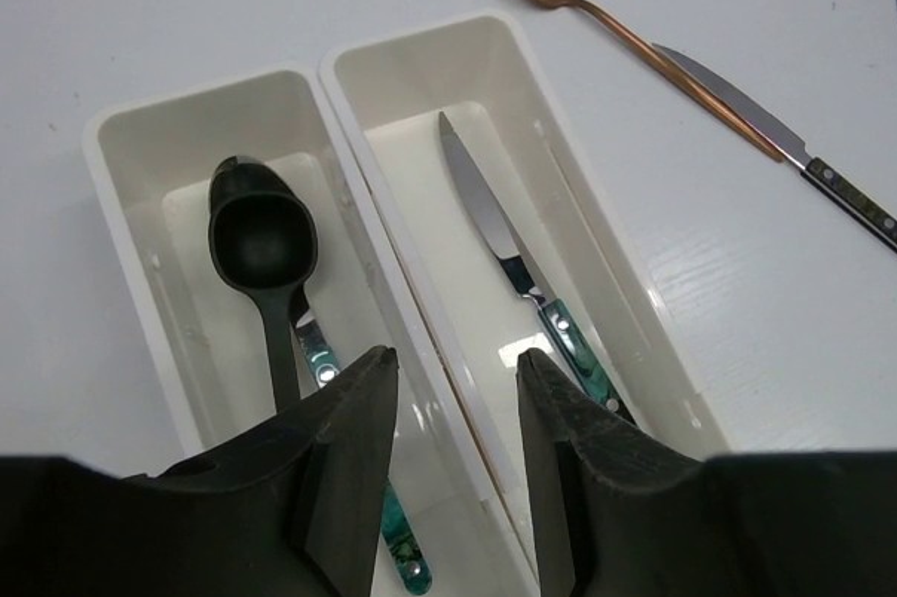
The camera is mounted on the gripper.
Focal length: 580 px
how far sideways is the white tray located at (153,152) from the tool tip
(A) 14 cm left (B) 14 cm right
A
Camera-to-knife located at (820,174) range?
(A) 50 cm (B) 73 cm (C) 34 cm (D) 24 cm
C
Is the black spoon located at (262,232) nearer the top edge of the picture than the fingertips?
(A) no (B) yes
B
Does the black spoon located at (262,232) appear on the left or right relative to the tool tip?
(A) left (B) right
A
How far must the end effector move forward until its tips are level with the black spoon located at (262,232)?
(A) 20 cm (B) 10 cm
B
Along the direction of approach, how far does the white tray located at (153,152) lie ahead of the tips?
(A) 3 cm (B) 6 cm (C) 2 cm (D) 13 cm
D
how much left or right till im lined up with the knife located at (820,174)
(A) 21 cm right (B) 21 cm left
A
